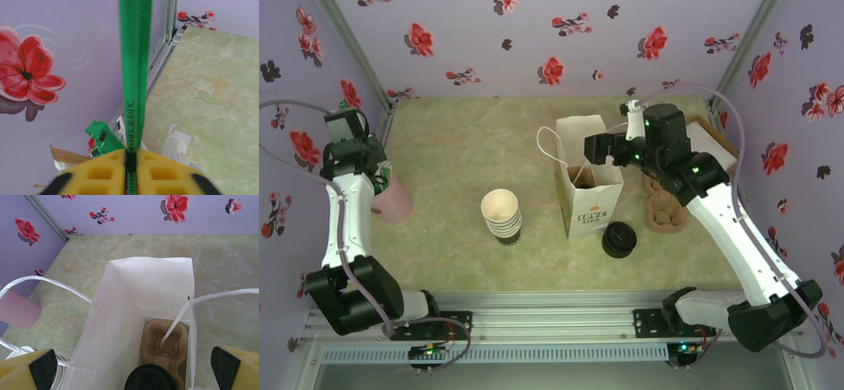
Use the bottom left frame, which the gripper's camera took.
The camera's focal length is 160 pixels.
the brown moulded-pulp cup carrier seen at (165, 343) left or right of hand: Right.
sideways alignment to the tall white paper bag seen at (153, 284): 36 millimetres right.
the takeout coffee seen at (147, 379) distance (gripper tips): 194 millimetres.
